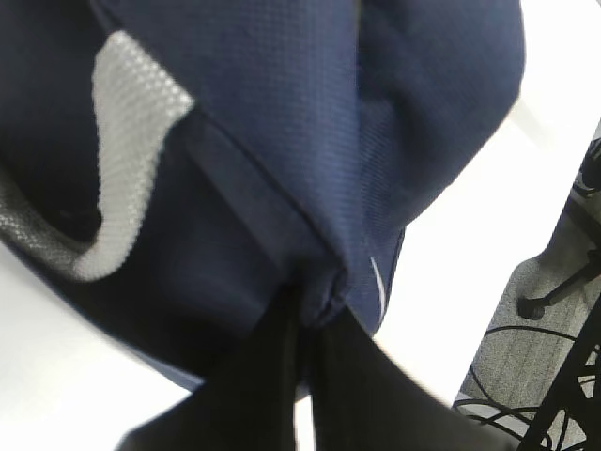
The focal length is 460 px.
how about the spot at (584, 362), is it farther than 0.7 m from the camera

Nope.

